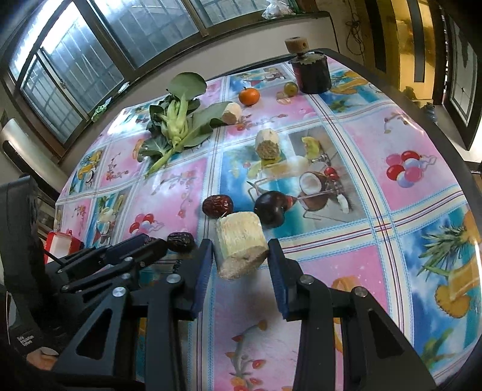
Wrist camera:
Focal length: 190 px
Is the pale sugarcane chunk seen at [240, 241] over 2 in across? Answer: no
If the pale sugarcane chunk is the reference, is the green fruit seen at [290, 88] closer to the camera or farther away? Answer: farther
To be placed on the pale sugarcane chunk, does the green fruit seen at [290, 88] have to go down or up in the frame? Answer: down
